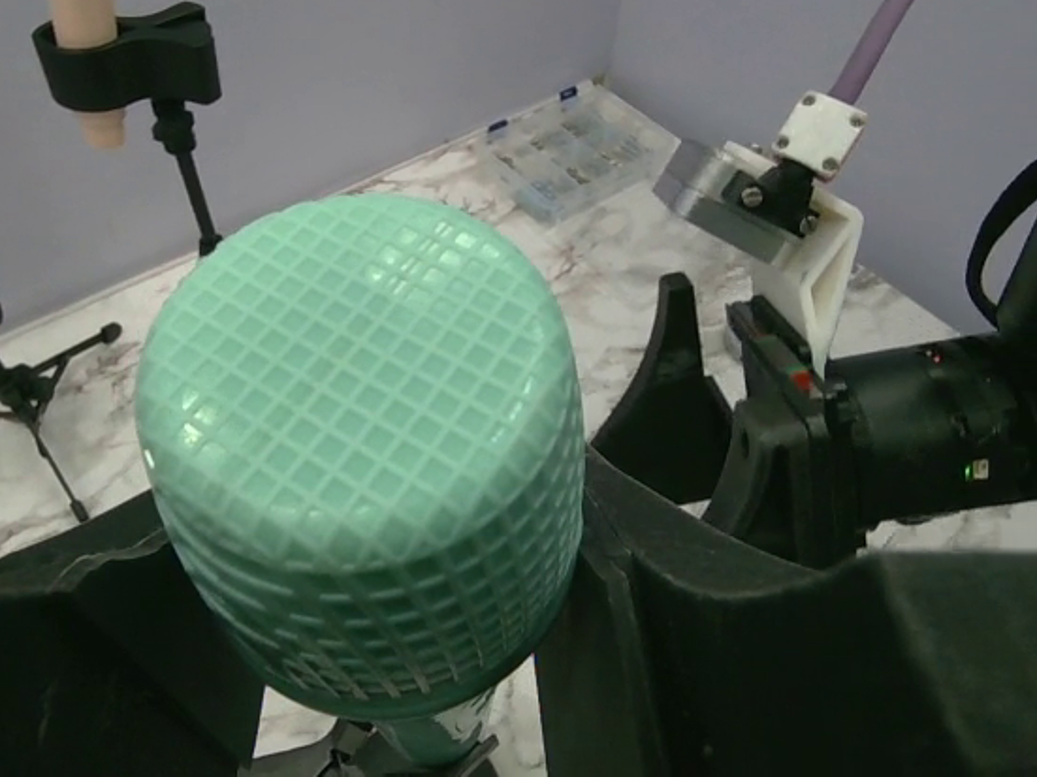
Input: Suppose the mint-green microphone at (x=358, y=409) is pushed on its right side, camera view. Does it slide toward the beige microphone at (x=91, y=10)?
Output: Yes.
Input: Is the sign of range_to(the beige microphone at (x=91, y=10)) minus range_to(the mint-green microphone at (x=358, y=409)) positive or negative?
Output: Positive.
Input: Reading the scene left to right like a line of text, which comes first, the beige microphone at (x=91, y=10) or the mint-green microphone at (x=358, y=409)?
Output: The beige microphone.
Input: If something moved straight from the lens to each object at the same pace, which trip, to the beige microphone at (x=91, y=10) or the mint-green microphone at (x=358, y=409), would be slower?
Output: The beige microphone.
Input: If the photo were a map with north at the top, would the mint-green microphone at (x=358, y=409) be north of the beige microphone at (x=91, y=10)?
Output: No.
